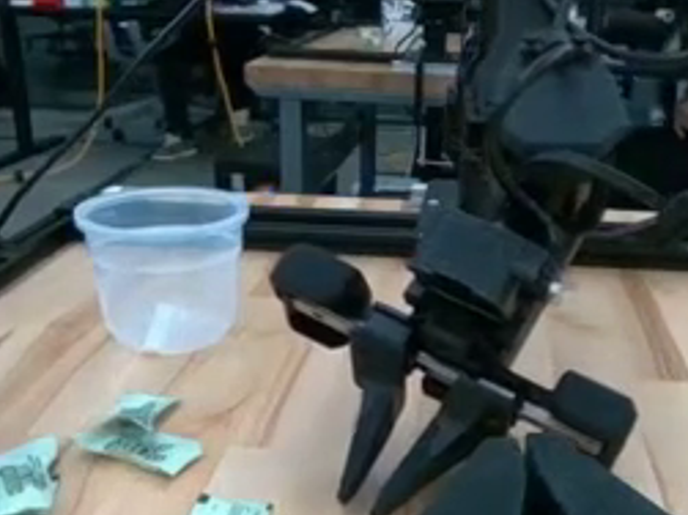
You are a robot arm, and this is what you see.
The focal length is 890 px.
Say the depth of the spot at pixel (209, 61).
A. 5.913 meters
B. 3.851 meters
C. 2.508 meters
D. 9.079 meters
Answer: B.
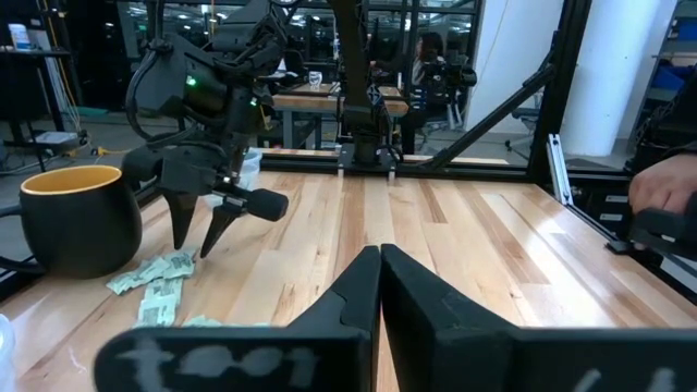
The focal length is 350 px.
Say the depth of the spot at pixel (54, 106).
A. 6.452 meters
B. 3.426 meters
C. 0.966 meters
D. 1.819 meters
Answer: B.
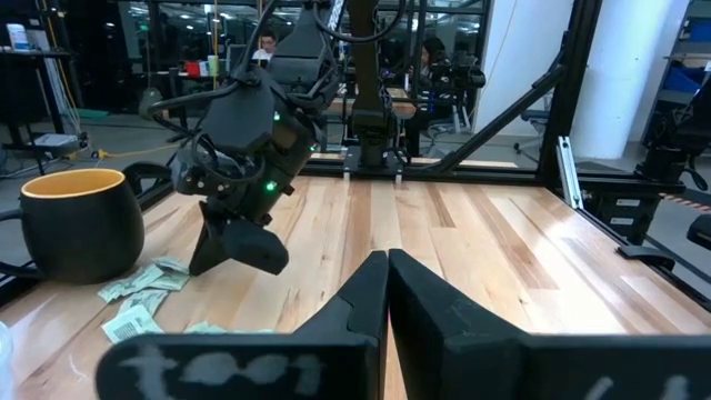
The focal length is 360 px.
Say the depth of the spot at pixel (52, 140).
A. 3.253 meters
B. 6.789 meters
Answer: A.
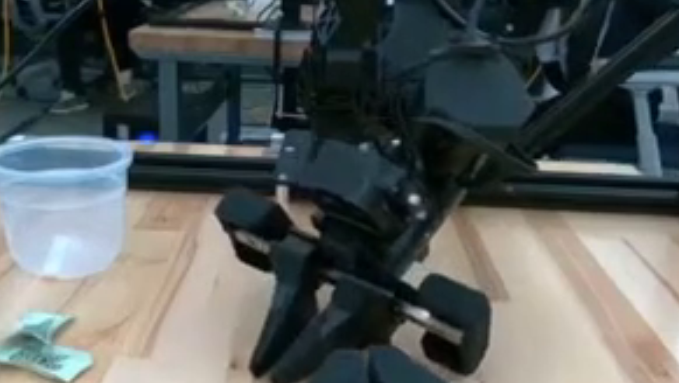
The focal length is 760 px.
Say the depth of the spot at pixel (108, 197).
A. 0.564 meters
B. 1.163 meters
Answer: A.
